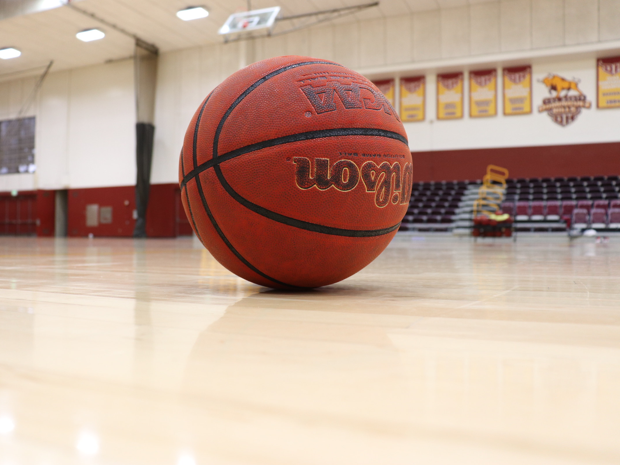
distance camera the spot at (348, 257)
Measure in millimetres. 821 mm
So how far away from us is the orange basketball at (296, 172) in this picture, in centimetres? 79.7 cm
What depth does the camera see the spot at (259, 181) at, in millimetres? 799 mm
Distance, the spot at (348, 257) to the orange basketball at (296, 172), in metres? 0.106 m
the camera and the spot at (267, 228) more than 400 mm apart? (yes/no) yes
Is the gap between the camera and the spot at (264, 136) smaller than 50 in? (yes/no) yes
